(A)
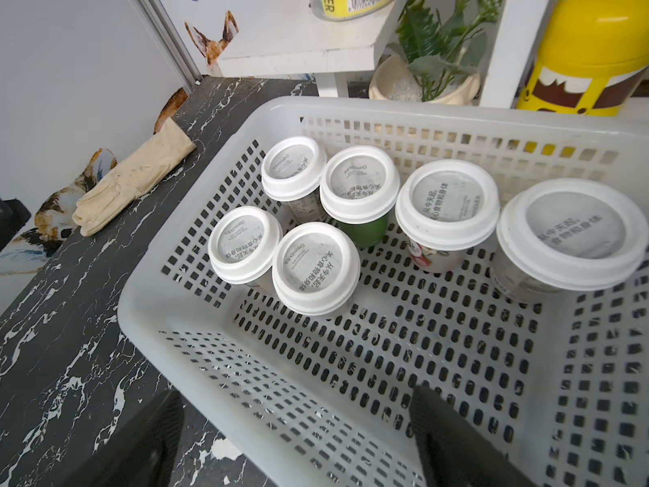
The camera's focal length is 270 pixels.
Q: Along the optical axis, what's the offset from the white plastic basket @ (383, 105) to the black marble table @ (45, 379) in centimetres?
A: 5.8 centimetres
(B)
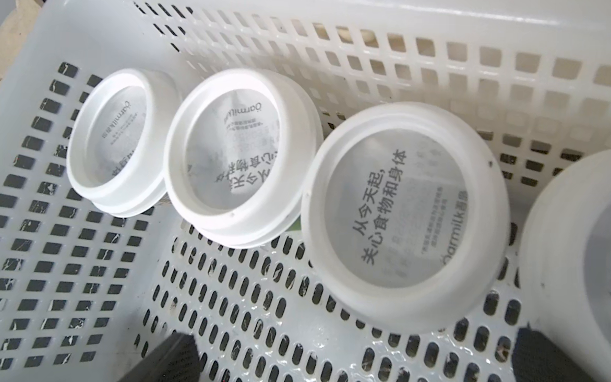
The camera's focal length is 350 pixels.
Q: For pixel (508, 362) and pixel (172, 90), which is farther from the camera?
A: pixel (172, 90)
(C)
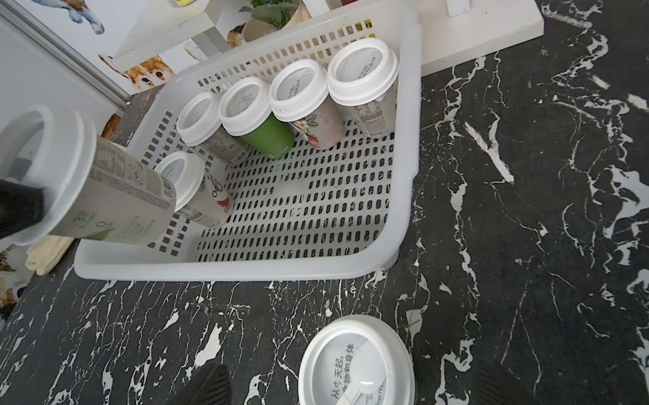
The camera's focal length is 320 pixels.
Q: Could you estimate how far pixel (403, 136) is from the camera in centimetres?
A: 21.4 centimetres
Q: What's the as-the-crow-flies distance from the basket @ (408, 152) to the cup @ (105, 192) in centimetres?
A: 19.2 centimetres
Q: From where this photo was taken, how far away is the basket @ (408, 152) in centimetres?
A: 20.5 centimetres
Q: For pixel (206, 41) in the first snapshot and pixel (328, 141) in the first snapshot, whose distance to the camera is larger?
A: pixel (206, 41) in the first snapshot
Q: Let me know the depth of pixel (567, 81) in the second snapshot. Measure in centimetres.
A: 8.9 centimetres
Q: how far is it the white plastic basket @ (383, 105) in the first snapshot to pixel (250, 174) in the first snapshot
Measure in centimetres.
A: 15.1 centimetres
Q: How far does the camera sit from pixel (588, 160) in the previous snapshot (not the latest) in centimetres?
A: 9.0 centimetres
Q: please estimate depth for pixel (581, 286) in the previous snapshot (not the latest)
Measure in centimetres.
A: 7.9 centimetres
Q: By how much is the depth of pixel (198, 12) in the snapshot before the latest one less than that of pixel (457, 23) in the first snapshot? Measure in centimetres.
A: 10.3 centimetres
